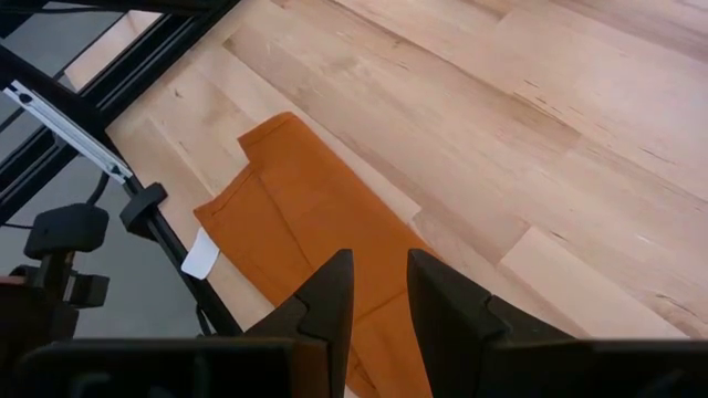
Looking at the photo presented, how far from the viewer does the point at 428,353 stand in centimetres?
8.7

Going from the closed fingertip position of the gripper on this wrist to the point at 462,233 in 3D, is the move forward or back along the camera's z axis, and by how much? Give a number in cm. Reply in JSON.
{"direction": "forward", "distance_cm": 19.9}

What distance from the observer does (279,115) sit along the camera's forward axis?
1.278 ft

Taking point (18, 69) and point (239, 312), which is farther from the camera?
point (18, 69)

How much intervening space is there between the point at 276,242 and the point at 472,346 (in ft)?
1.005

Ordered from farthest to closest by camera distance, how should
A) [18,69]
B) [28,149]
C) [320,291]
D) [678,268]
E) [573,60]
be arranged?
[28,149] > [18,69] > [573,60] > [678,268] > [320,291]

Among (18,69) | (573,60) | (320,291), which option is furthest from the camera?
(18,69)

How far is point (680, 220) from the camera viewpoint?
265 millimetres

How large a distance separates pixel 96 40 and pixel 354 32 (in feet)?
1.727

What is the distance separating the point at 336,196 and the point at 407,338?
5.66 inches

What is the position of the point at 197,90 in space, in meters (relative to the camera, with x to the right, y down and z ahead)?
(-0.208, -0.150, 0.477)

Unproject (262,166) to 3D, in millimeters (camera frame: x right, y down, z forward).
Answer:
(-96, -38, 384)

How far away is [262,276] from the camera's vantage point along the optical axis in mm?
346

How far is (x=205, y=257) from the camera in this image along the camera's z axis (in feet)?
1.232

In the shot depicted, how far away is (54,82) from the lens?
44.2 centimetres

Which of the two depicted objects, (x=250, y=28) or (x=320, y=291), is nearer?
(x=320, y=291)

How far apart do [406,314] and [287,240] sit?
13.6cm

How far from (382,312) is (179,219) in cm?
25.7

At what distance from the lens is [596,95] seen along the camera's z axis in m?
0.319

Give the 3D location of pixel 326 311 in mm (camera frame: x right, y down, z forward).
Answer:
(-5, 21, 67)

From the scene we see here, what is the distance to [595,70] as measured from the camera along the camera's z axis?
327 mm

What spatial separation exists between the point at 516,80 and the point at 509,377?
35.6cm

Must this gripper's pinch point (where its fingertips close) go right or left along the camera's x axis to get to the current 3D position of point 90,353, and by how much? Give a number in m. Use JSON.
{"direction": "left", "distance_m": 0.036}

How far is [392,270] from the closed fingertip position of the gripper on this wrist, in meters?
0.202

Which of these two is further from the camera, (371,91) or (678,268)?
(371,91)

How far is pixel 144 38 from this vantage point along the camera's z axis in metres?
0.525

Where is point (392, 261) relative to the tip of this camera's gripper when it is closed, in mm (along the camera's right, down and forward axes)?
(24, 33, 199)
